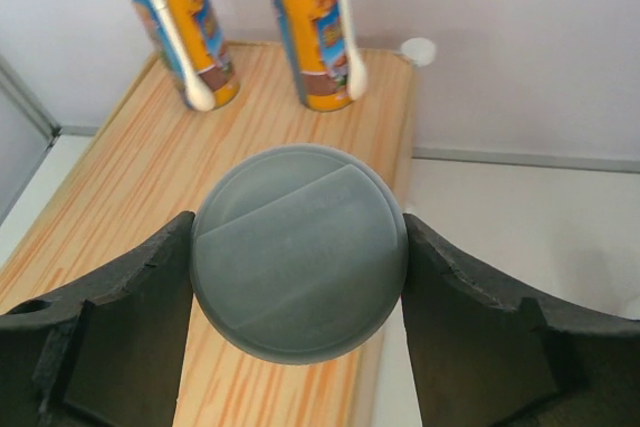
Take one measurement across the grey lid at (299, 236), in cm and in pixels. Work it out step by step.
Physical size ≈ 6.6 cm
Edges: (299, 145), (299, 363)
Size in pixels = 363 - 145 = 218 px
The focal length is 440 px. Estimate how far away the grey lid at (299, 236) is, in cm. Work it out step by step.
Distance from the camera = focal length × physical size / size in pixels = 440 × 6.6 / 218 = 13.3 cm
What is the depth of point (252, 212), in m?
0.14
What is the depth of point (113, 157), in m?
0.43
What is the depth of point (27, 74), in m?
0.82
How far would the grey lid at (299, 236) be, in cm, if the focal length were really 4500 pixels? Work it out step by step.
Distance from the camera = focal length × physical size / size in pixels = 4500 × 6.6 / 218 = 136.2 cm
